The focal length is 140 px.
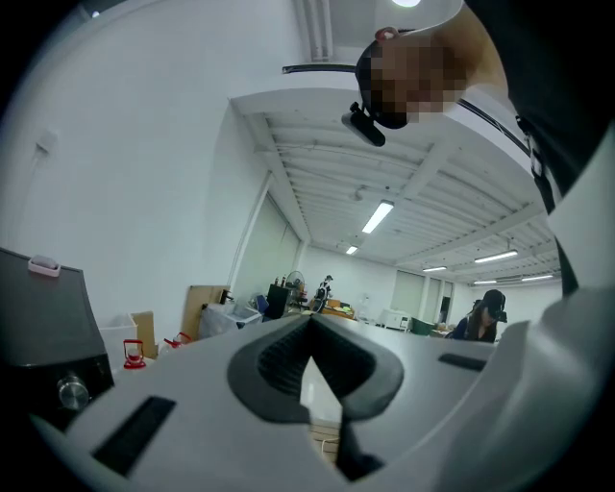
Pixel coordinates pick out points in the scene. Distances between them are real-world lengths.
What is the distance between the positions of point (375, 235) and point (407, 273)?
3.233 meters

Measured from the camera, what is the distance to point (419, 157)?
3.879 feet

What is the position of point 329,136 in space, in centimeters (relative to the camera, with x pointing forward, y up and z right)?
(136.5, 117.9, 23.1)

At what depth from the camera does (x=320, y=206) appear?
2.961 metres

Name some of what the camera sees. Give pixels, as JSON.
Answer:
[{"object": "machine", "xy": [48, 327]}]

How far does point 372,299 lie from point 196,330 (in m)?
5.470

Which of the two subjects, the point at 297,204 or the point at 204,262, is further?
the point at 297,204

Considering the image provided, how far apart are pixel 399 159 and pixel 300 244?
4.311 m

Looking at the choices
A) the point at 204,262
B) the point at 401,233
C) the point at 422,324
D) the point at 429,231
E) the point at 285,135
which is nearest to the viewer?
the point at 204,262

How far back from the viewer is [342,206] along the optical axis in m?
2.715

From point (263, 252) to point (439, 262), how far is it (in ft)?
17.690

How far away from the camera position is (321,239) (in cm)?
530.0

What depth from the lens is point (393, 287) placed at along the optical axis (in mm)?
5081

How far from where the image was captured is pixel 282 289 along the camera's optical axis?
253.5 cm

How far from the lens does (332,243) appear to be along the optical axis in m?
5.390

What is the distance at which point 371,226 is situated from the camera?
2.422m

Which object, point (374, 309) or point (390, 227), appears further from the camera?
point (374, 309)

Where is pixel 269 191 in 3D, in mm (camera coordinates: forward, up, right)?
(2365, 911, -657)
